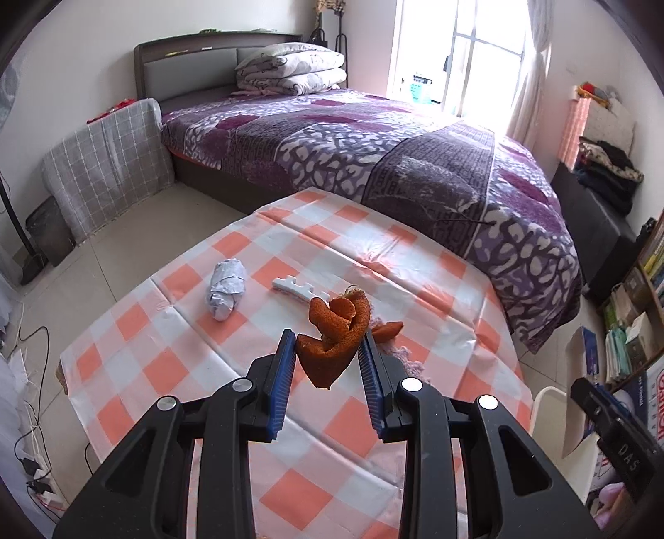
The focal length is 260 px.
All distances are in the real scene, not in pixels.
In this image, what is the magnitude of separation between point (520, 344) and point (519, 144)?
1.388m

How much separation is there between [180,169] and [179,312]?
3.576ft

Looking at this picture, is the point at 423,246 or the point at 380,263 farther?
the point at 423,246

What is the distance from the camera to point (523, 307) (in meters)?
0.417

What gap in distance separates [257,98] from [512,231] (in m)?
1.557

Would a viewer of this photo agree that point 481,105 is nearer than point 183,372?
No

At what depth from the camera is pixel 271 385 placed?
0.076m

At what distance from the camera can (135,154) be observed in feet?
2.892

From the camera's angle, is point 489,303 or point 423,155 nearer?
point 489,303

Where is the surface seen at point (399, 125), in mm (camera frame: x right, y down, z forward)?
(275, -570, 828)

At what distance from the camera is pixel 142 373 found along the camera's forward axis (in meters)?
0.260

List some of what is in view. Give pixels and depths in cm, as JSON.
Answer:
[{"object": "white notched foam strip", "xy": [299, 291], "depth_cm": 35.6}, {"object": "crumpled paper wad", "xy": [226, 290], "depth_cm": 31.6}, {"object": "checked tablecloth", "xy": [174, 357], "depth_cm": 28.5}, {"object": "curled orange peel", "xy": [337, 334], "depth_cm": 10.6}]

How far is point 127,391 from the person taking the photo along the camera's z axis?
0.237 metres

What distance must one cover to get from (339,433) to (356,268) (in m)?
0.245

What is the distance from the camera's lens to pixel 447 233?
48.4 centimetres

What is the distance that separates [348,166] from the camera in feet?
1.837

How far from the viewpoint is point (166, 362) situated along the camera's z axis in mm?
277

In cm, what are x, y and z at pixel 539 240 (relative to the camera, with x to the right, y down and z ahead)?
(43.7, -7.1, 38.9)
